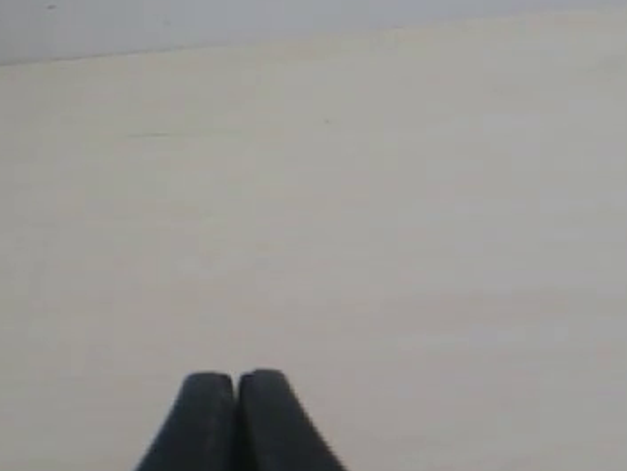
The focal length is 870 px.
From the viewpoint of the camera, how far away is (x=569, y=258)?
1.460 ft

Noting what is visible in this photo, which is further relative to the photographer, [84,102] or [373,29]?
[373,29]

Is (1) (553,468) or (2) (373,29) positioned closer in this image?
(1) (553,468)

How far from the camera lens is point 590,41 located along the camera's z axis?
656 mm

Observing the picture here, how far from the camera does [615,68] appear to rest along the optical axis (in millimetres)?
618

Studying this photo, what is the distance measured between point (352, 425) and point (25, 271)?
0.194 meters

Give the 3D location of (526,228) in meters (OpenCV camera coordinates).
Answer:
(0.109, -0.004, 0.467)

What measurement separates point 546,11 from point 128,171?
37.4 centimetres

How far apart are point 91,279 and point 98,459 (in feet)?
0.379

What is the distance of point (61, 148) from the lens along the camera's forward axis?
0.549 m

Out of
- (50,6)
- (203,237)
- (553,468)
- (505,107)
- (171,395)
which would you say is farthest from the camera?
(50,6)

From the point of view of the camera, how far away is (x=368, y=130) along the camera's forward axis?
1.829 ft

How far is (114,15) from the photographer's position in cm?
66.3

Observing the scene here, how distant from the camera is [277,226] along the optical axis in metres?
0.472

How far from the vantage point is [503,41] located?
0.661 m

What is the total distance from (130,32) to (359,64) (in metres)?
0.185

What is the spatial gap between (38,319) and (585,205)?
0.290m

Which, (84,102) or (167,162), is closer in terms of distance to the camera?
(167,162)

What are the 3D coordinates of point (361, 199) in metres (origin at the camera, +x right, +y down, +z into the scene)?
(0.026, -0.020, 0.491)

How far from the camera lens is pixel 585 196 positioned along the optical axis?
1.608ft

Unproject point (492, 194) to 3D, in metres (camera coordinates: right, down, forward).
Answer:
(0.098, -0.023, 0.494)

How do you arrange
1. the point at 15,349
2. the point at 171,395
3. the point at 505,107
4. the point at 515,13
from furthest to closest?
the point at 515,13, the point at 505,107, the point at 15,349, the point at 171,395

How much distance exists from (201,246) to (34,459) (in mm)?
150
